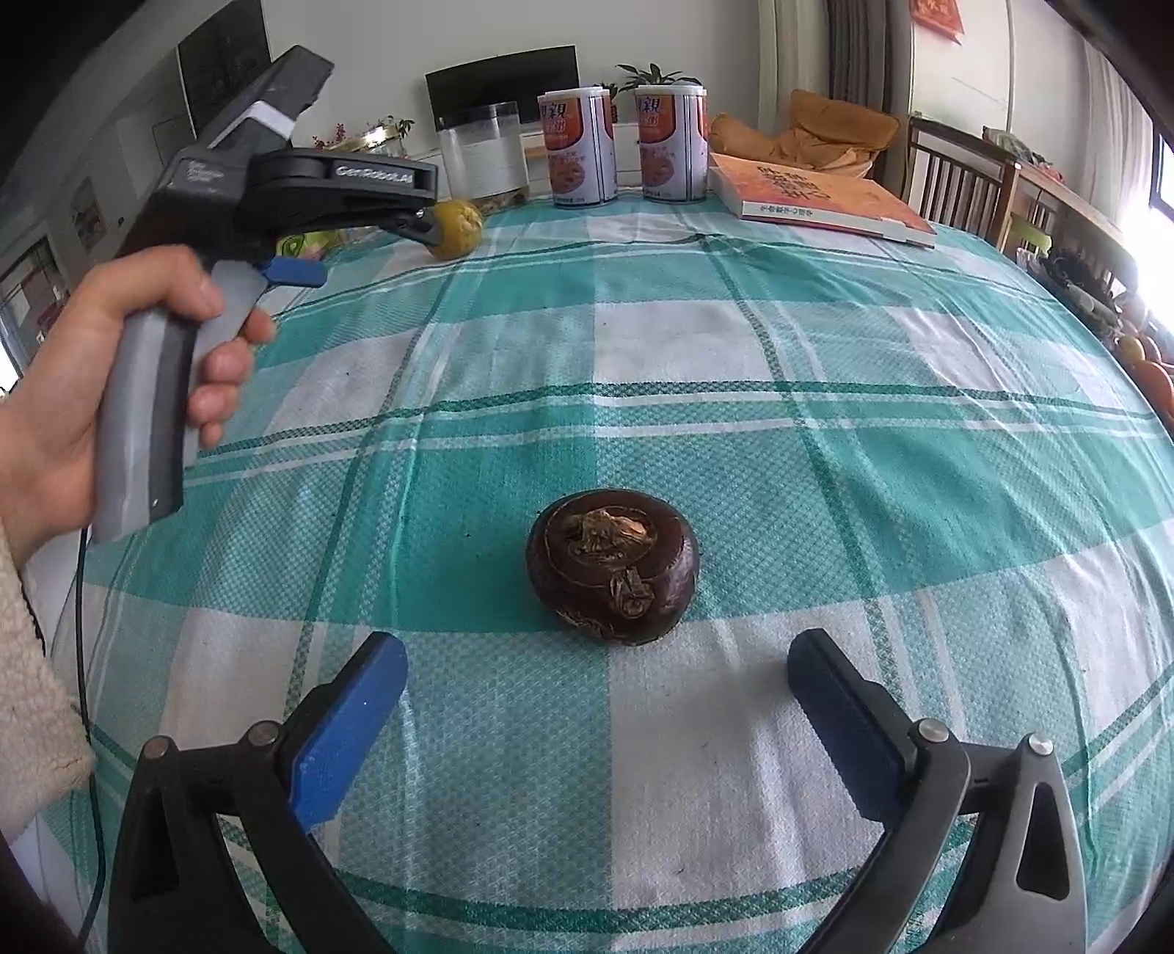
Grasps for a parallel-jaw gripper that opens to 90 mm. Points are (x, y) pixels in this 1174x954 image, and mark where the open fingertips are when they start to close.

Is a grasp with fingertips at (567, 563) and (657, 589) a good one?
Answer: No

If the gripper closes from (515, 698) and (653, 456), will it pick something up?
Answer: Yes

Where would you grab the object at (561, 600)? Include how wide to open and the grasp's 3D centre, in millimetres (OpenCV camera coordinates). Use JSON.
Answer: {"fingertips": [[494, 583], [731, 556]], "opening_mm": 66, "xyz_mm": [5, 18, 122]}

